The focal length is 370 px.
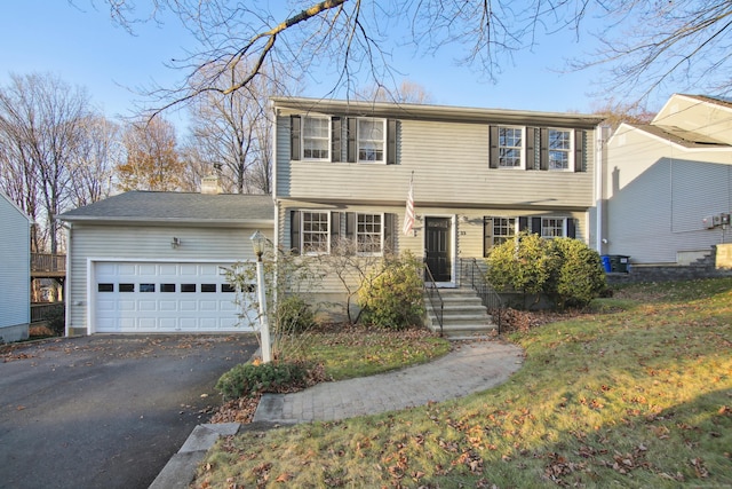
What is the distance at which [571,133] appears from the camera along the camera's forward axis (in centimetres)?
1171

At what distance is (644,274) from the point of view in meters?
16.4

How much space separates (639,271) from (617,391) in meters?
15.4

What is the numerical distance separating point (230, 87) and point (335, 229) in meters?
6.04

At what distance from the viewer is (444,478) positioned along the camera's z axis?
9.77 ft

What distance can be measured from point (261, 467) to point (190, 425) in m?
1.93

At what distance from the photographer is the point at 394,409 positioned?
4.65 m

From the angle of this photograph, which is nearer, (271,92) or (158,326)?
(271,92)

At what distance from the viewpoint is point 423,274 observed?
1087 cm

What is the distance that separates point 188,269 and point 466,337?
849 centimetres

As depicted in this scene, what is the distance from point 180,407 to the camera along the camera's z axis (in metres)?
5.26

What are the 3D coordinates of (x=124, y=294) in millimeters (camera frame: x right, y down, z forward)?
(-7452, 1550, 11352)

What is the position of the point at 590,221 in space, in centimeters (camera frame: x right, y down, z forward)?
(733, -75, 1202)

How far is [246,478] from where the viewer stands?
309cm

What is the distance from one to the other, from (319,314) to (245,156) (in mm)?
15376

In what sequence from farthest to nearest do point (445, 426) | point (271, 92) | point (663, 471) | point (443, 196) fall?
1. point (443, 196)
2. point (271, 92)
3. point (445, 426)
4. point (663, 471)

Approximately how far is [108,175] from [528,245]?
2781 cm

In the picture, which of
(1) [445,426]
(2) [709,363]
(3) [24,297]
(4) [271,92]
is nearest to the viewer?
(1) [445,426]

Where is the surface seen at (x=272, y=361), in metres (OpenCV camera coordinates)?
(-1.48, 1.85, 5.85)

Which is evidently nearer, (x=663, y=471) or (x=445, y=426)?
(x=663, y=471)

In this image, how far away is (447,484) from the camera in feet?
9.48

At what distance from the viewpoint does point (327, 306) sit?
9.88 metres

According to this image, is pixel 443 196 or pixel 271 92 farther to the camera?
pixel 443 196
